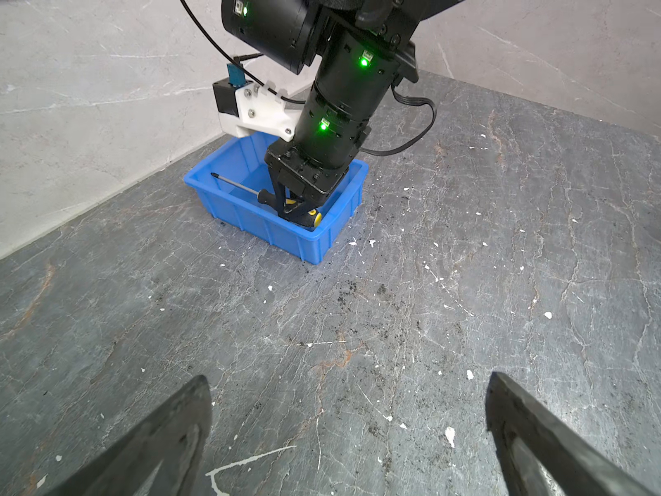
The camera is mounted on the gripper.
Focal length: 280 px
Does this frame include the bin? Yes or no? Yes.
From where the camera sits, does the spot at pixel (561, 81) lie nearer than the spot at pixel (483, 166)? Yes or no? No.
Of the spot at pixel (590, 237) and the spot at pixel (614, 46), which is a longer way from the camera? Answer in a sentence. Between the spot at pixel (590, 237) and the spot at pixel (614, 46), the object deeper in the scene is the spot at pixel (614, 46).
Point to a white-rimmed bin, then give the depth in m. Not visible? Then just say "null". null
